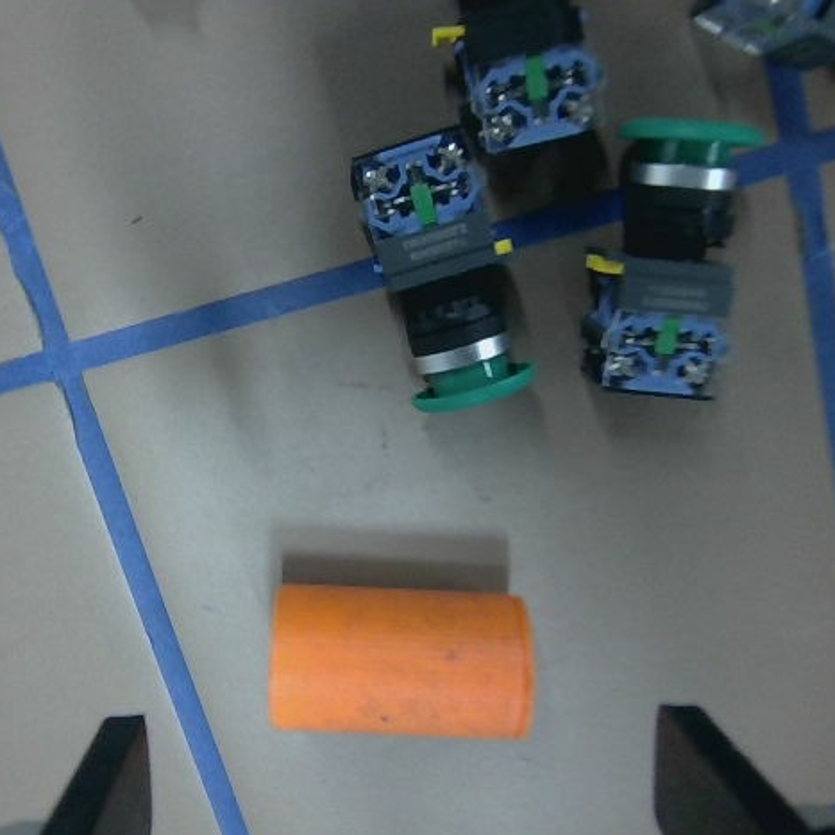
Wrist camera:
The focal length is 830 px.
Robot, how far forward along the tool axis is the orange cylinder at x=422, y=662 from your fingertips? Approximately 8.8 cm.
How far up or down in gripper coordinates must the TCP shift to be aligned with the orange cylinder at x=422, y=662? 2.2 cm down.
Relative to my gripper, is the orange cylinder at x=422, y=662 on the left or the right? Right.
